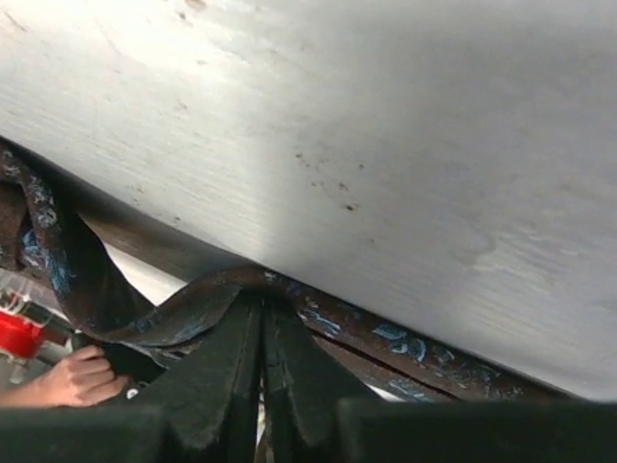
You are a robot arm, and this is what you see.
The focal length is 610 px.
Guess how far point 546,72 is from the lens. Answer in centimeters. Somewhere near 4.5 centimeters.
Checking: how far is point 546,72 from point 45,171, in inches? Around 4.5 inches.
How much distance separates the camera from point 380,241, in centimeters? Estimated at 8.9 centimeters.
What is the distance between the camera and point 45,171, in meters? That's 0.131 meters.
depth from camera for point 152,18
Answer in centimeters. Maybe 5.8 centimeters.
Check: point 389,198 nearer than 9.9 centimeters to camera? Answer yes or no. Yes
